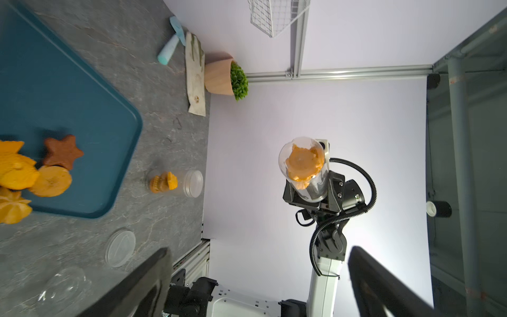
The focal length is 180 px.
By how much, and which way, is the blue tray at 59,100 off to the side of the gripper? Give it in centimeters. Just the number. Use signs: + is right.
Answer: -29.0
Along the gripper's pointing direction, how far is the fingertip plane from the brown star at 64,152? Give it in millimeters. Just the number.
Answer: 168
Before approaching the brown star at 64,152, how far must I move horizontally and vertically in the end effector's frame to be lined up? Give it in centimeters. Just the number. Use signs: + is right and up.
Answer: [-27.5, -2.3]
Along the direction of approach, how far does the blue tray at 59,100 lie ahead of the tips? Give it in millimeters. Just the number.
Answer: 207
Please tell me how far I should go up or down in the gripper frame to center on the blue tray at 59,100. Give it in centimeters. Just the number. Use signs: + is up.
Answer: 3.8
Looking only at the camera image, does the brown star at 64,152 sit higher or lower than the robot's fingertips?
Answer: higher
